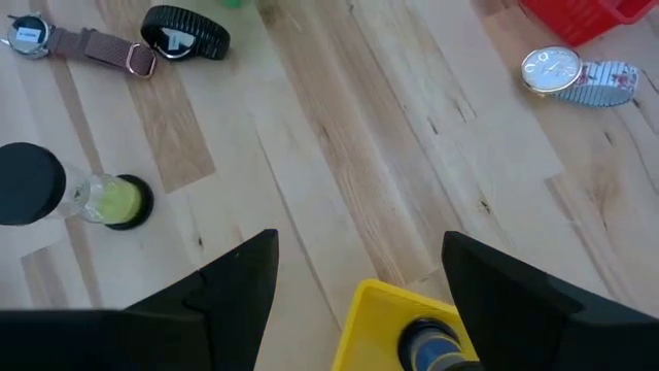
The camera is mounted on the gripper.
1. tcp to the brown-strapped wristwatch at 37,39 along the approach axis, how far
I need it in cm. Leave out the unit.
22.6
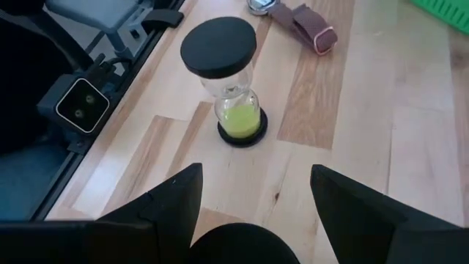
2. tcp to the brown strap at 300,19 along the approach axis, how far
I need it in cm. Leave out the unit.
17.5
